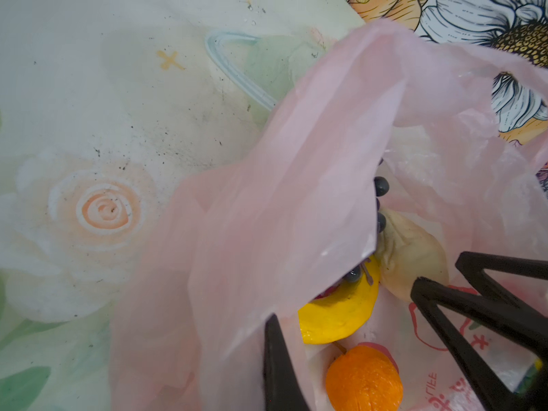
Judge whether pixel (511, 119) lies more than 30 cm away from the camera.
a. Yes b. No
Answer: a
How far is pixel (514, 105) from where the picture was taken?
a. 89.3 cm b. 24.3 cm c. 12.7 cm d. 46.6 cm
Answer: d
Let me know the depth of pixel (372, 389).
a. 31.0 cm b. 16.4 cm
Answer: b
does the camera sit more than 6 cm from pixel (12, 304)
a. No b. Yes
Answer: b
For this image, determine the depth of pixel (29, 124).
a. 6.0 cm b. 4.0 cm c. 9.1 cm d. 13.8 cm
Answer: d
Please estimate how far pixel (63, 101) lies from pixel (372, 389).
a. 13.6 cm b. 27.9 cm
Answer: b
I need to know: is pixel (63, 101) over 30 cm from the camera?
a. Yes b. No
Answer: b
